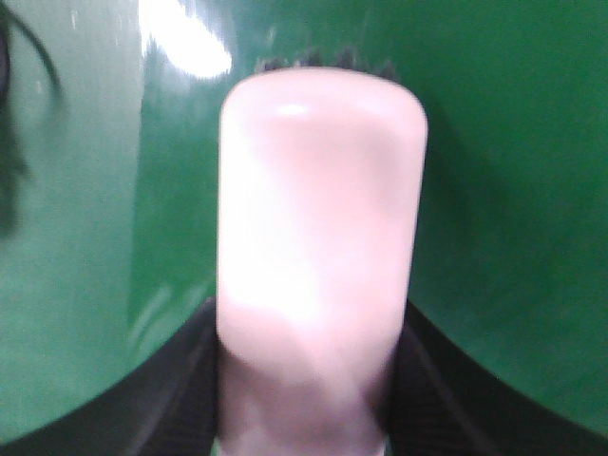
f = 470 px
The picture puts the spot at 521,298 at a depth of 7.9 in.
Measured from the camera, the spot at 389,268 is 4.2 in away.
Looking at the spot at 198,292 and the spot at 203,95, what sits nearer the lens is the spot at 203,95.
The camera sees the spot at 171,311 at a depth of 8.4 in.
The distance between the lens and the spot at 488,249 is 7.6 in.
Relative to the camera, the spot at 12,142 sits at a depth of 7.4 in.
